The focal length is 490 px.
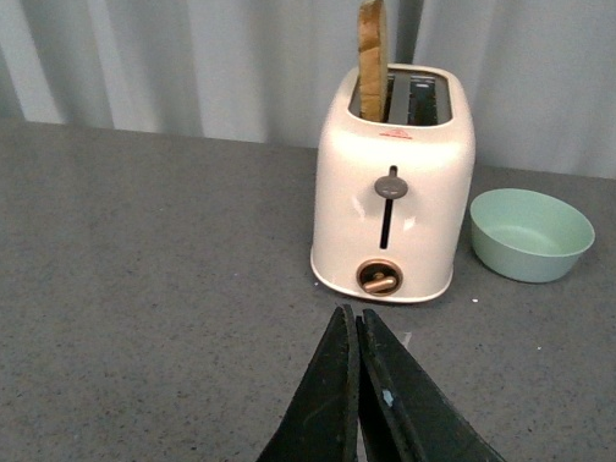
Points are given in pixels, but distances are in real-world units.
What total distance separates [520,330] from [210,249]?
1.016 feet

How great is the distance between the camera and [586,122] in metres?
0.635

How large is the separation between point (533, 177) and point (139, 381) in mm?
561

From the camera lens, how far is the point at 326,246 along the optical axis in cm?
42.5

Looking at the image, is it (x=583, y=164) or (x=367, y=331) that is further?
(x=583, y=164)

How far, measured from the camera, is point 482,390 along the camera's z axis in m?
0.373

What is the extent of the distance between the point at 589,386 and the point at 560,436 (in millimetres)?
59

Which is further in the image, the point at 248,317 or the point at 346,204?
the point at 248,317

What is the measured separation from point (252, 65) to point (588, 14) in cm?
41.6

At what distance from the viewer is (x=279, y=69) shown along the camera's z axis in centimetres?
68.3

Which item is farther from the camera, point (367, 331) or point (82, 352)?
point (82, 352)

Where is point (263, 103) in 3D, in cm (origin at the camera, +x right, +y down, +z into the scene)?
(-6.4, -18.4, 70.0)

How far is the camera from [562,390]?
1.228ft

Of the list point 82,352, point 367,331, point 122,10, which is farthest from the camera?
point 122,10

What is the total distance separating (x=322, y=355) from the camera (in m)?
0.082

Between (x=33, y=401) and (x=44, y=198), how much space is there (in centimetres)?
32.0

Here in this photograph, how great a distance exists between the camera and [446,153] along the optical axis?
361 millimetres

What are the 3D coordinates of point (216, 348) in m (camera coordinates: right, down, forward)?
(-0.075, 0.097, 0.404)

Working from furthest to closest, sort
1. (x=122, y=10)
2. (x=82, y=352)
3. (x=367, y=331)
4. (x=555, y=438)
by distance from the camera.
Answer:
(x=122, y=10), (x=82, y=352), (x=555, y=438), (x=367, y=331)

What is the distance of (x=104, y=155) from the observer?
0.707m

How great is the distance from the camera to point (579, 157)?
2.185 feet

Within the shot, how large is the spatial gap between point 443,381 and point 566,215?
253 millimetres

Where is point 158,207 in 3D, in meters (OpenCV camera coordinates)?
(-0.181, -0.029, 0.588)
